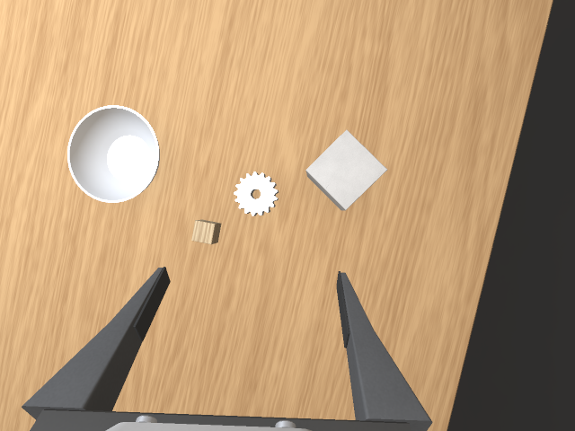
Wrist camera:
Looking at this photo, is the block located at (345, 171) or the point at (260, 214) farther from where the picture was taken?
point at (260, 214)

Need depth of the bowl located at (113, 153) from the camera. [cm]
39.5

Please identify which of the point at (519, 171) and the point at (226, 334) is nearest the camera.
point at (226, 334)

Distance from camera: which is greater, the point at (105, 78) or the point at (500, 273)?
point at (500, 273)

